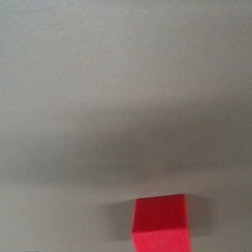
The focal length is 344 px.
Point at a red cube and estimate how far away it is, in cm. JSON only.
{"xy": [163, 233], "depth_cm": 20.3}
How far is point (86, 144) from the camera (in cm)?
21.5
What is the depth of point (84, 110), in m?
0.204
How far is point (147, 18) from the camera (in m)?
0.175
